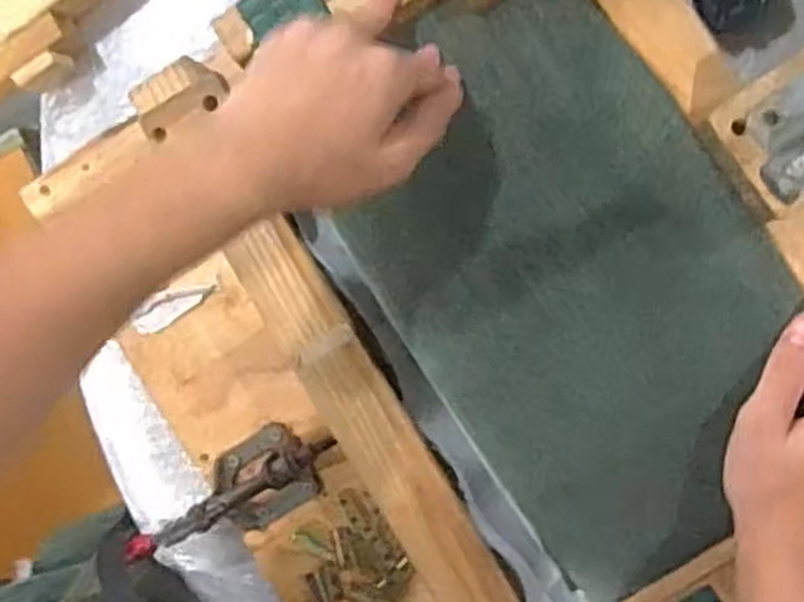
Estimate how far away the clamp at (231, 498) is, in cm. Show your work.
Edges: (126, 545), (336, 440)
True size: about 15.6 cm
Size in the image = sqrt((336 - 126)^2 + (545 - 440)^2) = 235 px
Focal length: about 880 px
Distance = focal length * true size / size in the image = 880 * 15.6 / 235 = 58.4 cm
